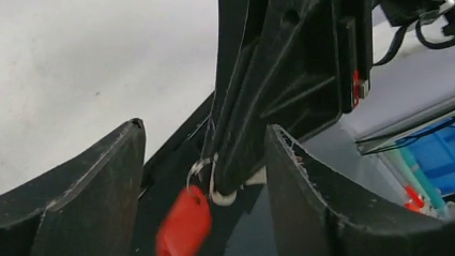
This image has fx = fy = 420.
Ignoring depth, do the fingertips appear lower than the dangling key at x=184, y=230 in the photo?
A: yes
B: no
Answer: B
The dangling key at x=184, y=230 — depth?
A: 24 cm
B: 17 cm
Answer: B
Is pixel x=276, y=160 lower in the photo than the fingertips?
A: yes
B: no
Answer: A
